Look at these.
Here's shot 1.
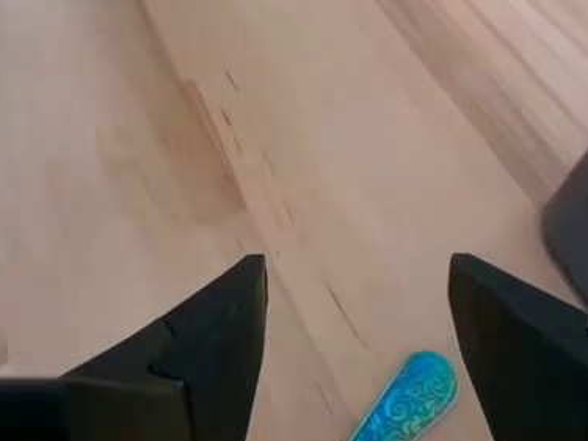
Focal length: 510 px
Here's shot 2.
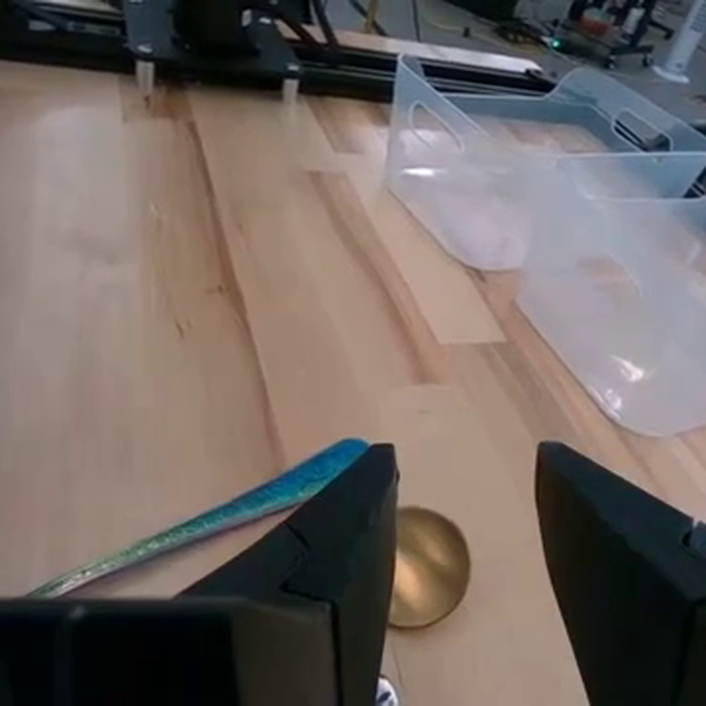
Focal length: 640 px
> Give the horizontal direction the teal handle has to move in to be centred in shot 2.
right
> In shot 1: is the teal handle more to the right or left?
right
